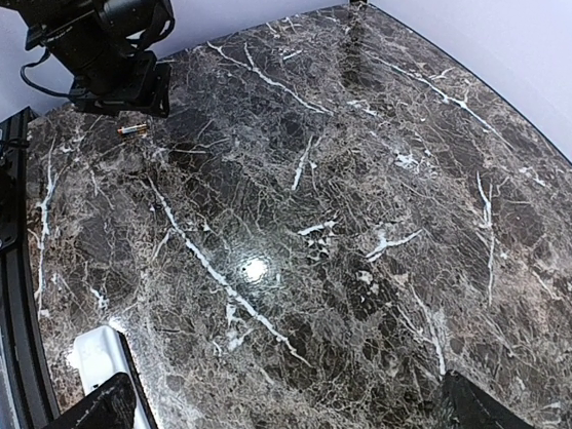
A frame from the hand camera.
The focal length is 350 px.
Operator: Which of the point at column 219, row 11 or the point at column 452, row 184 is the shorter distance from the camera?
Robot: the point at column 452, row 184
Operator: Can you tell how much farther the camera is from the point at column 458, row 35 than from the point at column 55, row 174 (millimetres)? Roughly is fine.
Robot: 103 millimeters
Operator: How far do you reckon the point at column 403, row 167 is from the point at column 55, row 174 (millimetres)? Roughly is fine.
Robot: 456 millimeters
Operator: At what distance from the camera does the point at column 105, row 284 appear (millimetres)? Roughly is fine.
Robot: 328 millimeters
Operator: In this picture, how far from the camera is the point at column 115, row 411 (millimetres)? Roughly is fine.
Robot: 79 millimeters
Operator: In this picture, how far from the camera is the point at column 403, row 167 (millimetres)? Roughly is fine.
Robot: 396 millimeters
